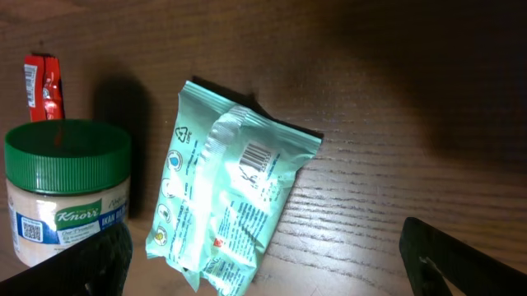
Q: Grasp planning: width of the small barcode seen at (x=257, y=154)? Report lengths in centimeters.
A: 1.4 cm or so.
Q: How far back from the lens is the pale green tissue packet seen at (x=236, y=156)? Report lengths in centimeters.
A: Roughly 14.0 cm from the viewpoint.
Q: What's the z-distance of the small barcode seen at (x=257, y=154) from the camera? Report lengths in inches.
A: It's about 5.5 in away.
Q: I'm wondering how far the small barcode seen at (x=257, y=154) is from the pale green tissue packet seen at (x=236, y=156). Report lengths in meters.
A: It's about 0.011 m.
